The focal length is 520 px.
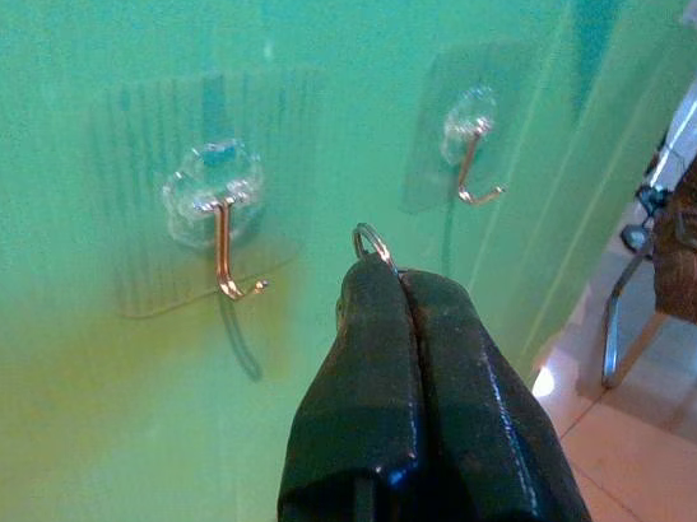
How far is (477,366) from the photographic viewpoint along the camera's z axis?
0.066 metres

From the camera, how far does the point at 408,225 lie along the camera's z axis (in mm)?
188

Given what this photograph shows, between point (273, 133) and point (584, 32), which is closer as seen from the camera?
point (273, 133)

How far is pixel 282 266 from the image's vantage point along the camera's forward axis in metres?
0.157

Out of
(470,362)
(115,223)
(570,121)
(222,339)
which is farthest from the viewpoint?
(570,121)

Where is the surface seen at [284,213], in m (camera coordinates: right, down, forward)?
(-0.018, -0.013, 0.145)

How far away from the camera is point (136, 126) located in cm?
10.4

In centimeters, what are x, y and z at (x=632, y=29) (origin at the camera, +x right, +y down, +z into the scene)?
(12.0, -9.8, 21.3)

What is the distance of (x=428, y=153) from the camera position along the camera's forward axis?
0.172 metres

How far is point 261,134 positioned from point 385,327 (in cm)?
7.0

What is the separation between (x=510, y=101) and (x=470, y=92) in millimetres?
25

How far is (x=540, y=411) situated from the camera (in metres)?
0.065

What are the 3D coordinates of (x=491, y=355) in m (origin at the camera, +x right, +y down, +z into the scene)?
(0.019, 0.013, 0.069)

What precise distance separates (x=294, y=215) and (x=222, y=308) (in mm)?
34

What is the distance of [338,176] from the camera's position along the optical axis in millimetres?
150

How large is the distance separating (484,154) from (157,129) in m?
0.126

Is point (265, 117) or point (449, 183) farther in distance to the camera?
point (449, 183)

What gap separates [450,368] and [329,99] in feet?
0.285

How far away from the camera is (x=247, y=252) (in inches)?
5.71

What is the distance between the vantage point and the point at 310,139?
0.135 metres

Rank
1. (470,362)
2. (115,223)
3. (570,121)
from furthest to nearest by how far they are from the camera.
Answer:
1. (570,121)
2. (115,223)
3. (470,362)

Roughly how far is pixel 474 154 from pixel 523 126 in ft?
0.090

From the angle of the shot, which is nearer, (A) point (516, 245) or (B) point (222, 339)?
(B) point (222, 339)
